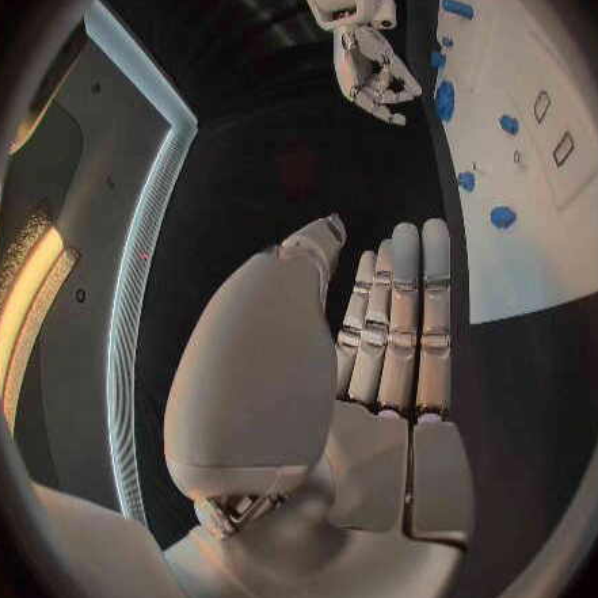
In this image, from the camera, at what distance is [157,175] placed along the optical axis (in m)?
1.079

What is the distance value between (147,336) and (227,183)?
0.946m

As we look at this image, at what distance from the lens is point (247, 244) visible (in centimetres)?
75.6

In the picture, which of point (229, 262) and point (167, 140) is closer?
point (229, 262)

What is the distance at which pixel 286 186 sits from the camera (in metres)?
0.735

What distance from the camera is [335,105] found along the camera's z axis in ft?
2.352

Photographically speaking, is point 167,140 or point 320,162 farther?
point 167,140

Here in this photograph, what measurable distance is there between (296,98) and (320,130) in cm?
36.4

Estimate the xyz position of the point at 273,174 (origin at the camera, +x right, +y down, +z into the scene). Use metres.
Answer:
(-0.126, -0.469, 0.780)

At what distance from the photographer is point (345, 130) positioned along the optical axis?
668 millimetres

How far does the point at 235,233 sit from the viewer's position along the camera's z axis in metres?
0.796

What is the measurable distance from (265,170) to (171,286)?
74.3 centimetres

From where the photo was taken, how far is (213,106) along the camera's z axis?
50.12 inches

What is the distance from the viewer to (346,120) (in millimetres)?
677

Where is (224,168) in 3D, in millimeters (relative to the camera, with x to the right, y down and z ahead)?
(-457, -620, 943)

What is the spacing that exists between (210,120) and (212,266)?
4.181 ft

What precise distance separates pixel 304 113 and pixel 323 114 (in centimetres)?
12.3

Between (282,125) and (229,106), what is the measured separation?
2.528 feet

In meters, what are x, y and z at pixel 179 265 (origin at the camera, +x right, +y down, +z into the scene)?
(-0.692, -0.151, 0.927)

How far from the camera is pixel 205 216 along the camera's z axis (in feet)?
3.003

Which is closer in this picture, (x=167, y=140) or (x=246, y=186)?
(x=246, y=186)
